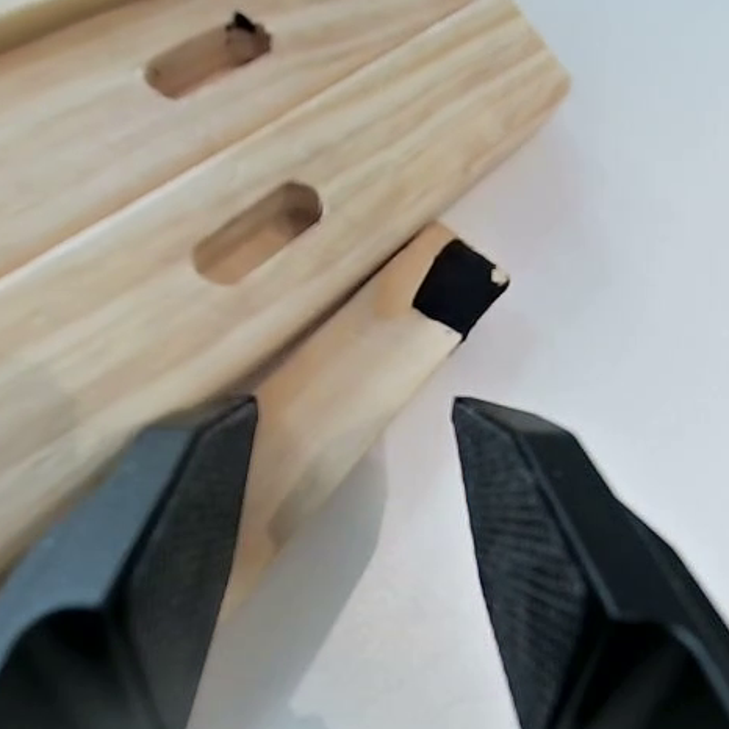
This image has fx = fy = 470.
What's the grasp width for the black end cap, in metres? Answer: Just about 0.016 m.
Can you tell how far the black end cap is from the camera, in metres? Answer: The camera is 0.113 m from the black end cap.
